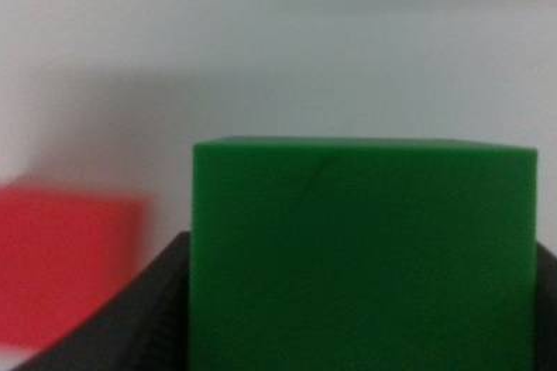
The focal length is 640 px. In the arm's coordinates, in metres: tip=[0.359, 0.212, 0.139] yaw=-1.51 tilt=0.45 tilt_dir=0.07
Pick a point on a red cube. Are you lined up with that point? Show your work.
Red cube: at (44, 241)
Spot straight below the gripper: (347, 285)
Offset right in the image ≈ -0.087 m
Offset up in the image ≈ 0.000 m
Image right, in the arm's axes = (cos(yaw), sin(yaw)) = (cos(-1.51), sin(-1.51)) = (0.061, -0.998)
Image up, in the arm's axes = (-sin(yaw), cos(yaw)) = (0.998, 0.061)
Move = offset right * image right + offset up * image up = -0.087 * (0.061, -0.998) + 0.000 * (0.998, 0.061) = (-0.005, 0.087) m
Target = tip + move = (0.359, 0.212) + (-0.005, 0.087) = (0.354, 0.299) m
Distance to move = sqrt((-0.005)^2 + 0.087^2) = 0.087 m
Lined up (within 0.02 m)? 0.087 >= 0.02, so no
